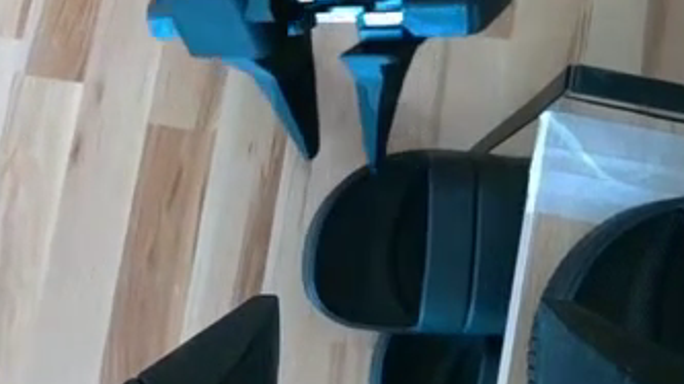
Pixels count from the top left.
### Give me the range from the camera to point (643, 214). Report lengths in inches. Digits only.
9.9

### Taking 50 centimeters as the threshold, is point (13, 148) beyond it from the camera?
no

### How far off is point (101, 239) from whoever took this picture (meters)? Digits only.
0.414

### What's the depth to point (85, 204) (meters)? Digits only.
0.416

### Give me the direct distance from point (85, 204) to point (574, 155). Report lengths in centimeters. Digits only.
29.3

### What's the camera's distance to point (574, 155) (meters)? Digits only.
0.274

